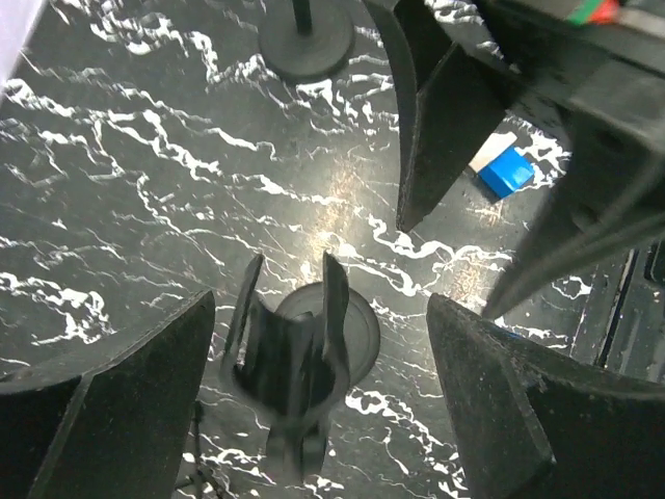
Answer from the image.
In order to align with the round-based stand at (x=306, y=35), should the arm translate left or right?
Answer:
Left.
I want to know the distance between the gripper fingertips and the clip stand at (x=298, y=387).
Answer:
Approximately 3.2 centimetres.
Measured only along the gripper's pointing direction, how far away from the fingertips is the round-based stand at (x=306, y=35)?
Answer:
Approximately 39.3 centimetres.
